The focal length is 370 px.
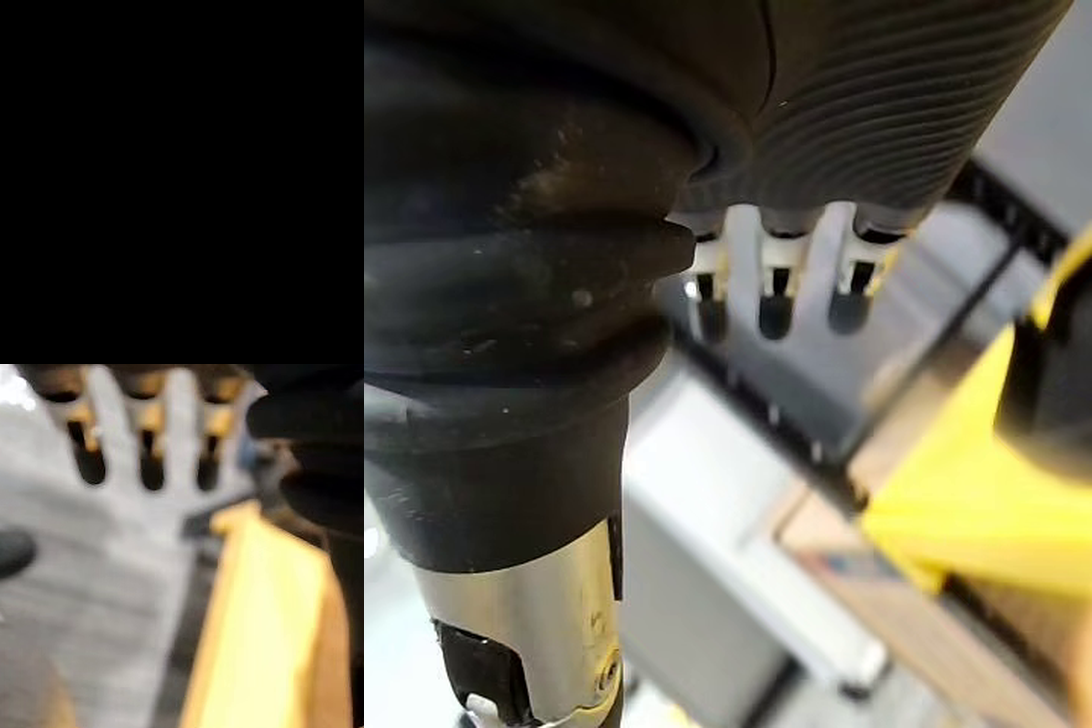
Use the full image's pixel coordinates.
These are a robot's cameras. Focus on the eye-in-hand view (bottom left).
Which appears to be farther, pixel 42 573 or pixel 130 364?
pixel 42 573

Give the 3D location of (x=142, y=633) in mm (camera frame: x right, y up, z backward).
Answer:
(-65, -145, -611)

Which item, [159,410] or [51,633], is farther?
[51,633]

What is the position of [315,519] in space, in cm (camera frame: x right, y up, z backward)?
(2.3, 0.5, -6.6)

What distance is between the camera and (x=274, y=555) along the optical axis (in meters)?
0.486

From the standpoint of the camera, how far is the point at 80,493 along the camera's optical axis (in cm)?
58.0

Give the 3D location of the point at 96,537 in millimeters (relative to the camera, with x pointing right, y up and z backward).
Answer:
(-134, 12, -587)

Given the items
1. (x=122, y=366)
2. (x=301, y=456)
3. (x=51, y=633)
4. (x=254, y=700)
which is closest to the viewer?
(x=301, y=456)

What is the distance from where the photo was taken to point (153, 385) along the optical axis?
114 millimetres

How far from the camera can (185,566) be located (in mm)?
660

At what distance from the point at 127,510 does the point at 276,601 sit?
281 mm

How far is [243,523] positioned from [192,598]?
21.7cm

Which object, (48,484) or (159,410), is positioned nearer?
(159,410)

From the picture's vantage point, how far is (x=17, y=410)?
546 mm

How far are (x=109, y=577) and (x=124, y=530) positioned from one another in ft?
0.266

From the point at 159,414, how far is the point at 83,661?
19.39 inches

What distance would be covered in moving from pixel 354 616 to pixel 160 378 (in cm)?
8.3

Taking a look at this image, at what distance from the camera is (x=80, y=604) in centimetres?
56.4

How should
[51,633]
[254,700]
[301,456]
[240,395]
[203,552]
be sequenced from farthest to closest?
[203,552]
[51,633]
[254,700]
[240,395]
[301,456]

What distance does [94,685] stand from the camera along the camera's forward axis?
560 mm

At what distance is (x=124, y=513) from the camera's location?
613mm

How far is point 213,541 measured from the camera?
691mm

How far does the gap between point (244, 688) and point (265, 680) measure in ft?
0.109
